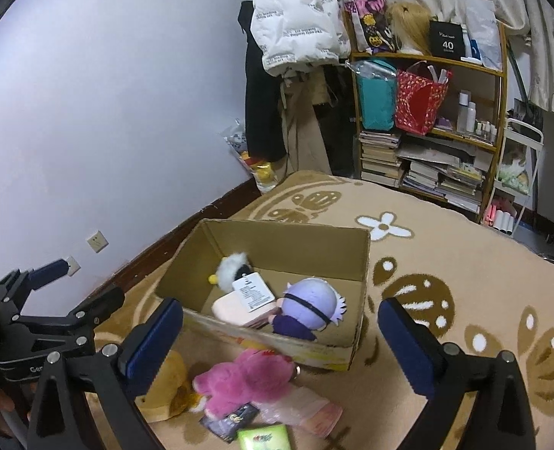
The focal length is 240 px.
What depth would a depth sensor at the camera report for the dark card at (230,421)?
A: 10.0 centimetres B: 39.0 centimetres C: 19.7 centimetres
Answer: C
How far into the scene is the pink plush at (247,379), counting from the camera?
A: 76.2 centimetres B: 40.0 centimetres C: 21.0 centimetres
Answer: C
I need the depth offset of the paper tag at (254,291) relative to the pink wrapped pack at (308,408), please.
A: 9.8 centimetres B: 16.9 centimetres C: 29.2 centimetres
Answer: A
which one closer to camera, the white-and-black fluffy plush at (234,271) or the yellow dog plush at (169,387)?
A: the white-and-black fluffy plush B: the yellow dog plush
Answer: B
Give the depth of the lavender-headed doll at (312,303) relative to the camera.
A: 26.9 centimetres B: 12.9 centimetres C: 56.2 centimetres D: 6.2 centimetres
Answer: A
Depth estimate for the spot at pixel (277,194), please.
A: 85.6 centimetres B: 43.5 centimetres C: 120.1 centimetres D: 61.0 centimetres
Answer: D
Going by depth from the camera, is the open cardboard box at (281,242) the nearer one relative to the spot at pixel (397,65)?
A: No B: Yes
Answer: B
